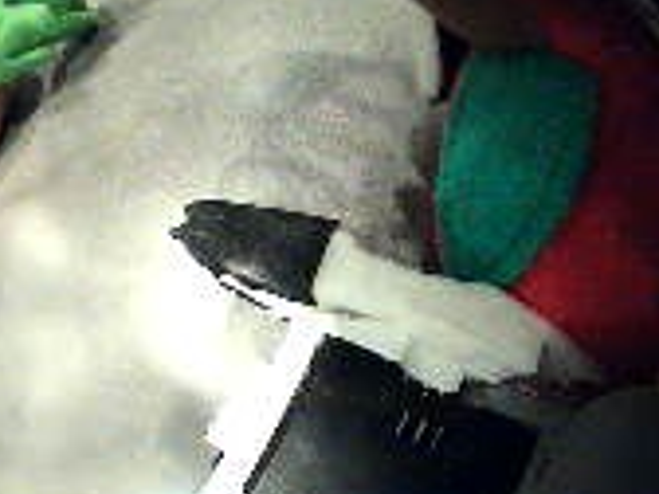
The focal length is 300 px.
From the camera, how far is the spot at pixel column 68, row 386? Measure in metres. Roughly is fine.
0.06 metres
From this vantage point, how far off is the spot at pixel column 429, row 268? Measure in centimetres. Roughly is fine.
9 centimetres
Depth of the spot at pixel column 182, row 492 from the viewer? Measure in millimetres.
62 millimetres
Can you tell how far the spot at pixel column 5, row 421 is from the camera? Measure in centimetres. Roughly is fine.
6 centimetres
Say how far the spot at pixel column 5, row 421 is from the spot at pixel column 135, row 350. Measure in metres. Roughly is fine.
0.08 metres
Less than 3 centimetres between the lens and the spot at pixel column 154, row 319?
no
